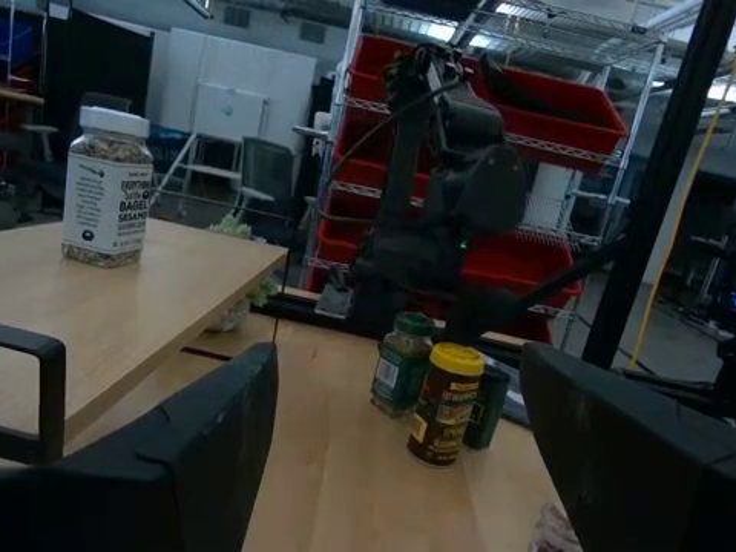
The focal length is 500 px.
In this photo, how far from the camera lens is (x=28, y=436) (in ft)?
0.522

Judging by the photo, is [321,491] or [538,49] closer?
[321,491]

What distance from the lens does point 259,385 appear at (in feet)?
0.296

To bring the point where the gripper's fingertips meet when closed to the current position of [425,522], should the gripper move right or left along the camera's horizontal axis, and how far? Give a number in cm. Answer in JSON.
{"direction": "right", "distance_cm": 3.6}

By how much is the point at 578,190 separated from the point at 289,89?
3.018m

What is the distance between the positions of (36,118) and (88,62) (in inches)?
23.68

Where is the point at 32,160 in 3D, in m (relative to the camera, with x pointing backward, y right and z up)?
(-3.492, -2.401, 0.828)

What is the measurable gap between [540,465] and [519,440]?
43 millimetres

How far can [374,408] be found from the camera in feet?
1.780

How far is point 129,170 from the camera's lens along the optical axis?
336 mm

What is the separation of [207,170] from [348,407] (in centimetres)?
433.7

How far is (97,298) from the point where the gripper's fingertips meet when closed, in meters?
0.251

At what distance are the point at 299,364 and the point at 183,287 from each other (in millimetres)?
286

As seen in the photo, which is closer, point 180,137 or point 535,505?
point 535,505

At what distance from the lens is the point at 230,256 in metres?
0.456

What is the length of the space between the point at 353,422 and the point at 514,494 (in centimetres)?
16.6

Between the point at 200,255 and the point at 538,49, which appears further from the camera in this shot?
the point at 538,49

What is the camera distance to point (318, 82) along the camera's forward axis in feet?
14.758

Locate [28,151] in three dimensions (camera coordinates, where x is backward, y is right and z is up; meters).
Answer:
(-3.479, -2.425, 0.891)

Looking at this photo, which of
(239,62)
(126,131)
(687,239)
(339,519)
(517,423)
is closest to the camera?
(126,131)

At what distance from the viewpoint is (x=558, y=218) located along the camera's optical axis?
2.287 meters

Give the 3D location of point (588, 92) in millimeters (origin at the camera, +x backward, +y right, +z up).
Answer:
(-2113, 929, 774)

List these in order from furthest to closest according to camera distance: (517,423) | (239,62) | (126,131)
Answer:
1. (239,62)
2. (517,423)
3. (126,131)

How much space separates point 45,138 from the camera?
3479mm

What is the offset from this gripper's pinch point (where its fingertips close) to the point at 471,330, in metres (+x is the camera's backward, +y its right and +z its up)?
(-0.393, 0.096, -0.035)

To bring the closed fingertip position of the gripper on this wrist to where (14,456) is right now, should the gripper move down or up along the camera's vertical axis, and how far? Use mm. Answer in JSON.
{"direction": "down", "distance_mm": 39}

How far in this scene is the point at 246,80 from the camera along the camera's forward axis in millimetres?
4430
